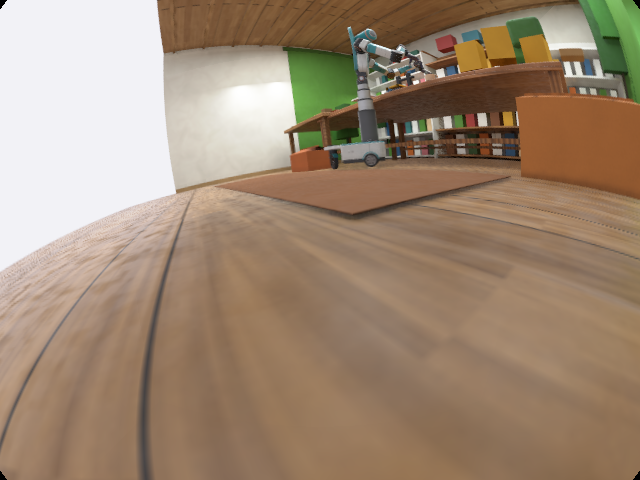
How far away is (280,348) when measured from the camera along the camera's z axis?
11.4cm

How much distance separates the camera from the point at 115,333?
12.3 cm

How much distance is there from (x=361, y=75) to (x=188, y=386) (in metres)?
2.306

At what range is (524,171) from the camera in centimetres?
71.1

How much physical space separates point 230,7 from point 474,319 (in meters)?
4.560

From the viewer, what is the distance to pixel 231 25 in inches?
110.59

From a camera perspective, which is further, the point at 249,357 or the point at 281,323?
the point at 281,323

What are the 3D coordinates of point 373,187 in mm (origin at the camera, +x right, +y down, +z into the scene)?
(136, -133, 583)

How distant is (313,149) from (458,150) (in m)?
3.071

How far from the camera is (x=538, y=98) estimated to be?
53.4 centimetres

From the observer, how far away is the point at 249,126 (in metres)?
4.267

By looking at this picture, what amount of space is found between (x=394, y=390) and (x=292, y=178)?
1410 millimetres

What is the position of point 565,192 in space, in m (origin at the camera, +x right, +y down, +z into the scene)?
(0.685, -0.133, 0.398)

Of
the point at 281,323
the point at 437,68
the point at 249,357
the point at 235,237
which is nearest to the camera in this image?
the point at 249,357

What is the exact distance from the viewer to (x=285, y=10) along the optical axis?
2.643 metres

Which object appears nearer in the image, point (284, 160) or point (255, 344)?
point (255, 344)

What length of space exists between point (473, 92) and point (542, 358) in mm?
2664

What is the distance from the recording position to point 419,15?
2.800 m

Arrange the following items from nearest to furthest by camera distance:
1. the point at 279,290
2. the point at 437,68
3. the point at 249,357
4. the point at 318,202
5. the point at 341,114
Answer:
the point at 249,357, the point at 279,290, the point at 318,202, the point at 341,114, the point at 437,68

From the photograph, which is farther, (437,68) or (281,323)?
(437,68)

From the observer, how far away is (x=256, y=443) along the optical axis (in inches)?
2.46

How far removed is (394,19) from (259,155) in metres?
4.021

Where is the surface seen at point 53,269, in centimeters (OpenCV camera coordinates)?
(-65.1, 7.2, 31.1)
